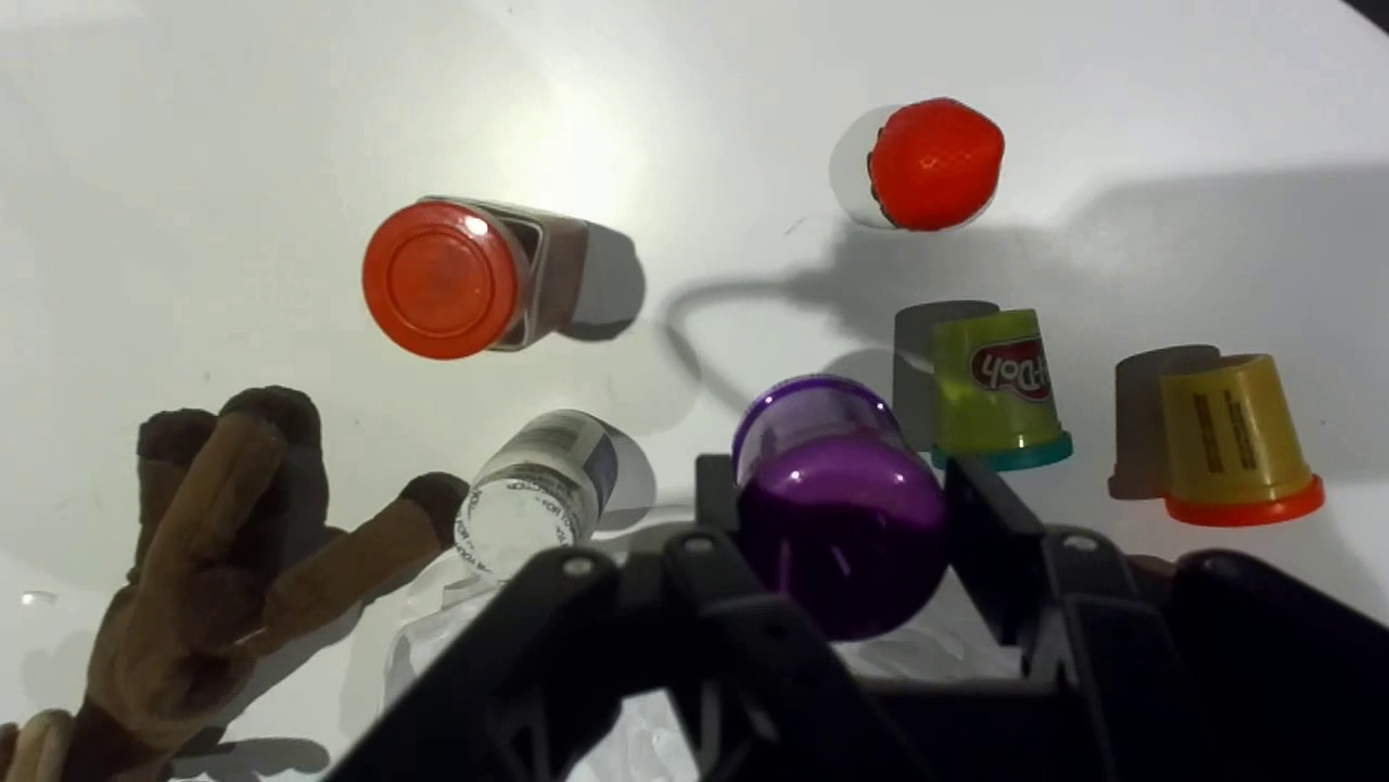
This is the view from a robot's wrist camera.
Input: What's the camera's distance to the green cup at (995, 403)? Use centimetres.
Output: roughly 28.2 centimetres
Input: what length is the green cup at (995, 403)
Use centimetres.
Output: roughly 5.6 centimetres
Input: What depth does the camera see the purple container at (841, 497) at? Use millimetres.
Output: roughly 155 millimetres
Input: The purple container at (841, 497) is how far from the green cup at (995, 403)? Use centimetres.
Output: roughly 15.0 centimetres
